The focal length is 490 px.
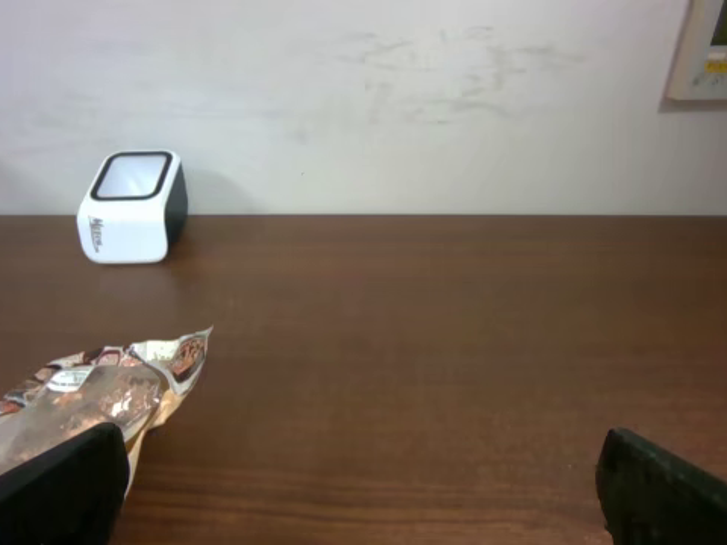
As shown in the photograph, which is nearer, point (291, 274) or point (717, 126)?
point (291, 274)

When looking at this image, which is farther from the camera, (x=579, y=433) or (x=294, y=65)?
(x=294, y=65)

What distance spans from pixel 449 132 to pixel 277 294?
28.8 centimetres

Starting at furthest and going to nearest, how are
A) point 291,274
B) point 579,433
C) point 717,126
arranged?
point 717,126 > point 291,274 > point 579,433

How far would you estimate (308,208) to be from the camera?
638 millimetres

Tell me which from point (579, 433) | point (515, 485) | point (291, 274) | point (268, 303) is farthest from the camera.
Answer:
point (291, 274)

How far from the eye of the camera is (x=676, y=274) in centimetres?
49.6

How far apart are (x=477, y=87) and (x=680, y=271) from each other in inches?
11.54

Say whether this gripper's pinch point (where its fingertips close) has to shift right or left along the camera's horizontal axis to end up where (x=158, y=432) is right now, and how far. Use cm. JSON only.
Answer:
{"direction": "left", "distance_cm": 13.4}

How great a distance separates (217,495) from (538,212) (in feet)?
1.682

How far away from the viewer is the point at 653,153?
1.942 ft

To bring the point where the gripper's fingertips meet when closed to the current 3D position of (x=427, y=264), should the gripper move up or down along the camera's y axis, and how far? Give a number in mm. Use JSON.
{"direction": "up", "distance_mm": 43}

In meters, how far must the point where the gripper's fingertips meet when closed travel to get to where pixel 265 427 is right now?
0.247

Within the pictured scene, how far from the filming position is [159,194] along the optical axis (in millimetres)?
511

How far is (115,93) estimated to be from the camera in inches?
22.45

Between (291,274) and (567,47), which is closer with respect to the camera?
(291,274)

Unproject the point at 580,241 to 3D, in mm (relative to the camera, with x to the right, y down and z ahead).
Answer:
(250, -36, 564)

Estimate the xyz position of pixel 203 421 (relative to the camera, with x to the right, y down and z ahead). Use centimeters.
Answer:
(-10.7, 10.0, 32.9)

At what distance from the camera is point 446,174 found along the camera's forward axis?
612 millimetres

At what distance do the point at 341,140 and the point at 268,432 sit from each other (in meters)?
0.381

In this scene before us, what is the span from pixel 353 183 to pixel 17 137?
1.377ft

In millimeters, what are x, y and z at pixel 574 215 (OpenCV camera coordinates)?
(271, -73, 630)

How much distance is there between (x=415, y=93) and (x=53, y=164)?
460mm

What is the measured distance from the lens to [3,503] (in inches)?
2.51

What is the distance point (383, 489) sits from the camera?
0.283 m

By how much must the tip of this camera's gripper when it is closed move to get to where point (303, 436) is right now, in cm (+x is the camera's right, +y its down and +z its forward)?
(-3.8, 7.2, 22.3)

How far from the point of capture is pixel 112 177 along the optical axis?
532 mm
